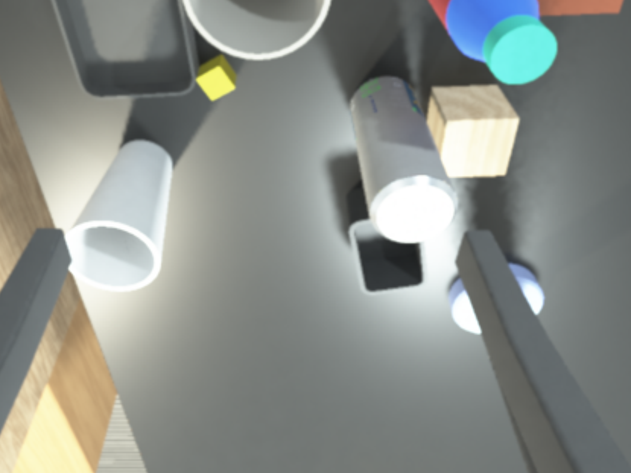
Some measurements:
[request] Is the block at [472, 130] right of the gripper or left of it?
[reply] right
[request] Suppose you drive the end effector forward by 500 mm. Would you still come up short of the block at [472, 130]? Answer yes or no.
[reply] no
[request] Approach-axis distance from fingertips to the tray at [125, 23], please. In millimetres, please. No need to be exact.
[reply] 286 mm
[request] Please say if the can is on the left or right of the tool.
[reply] right
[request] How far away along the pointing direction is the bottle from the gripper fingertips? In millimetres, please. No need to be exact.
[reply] 171 mm
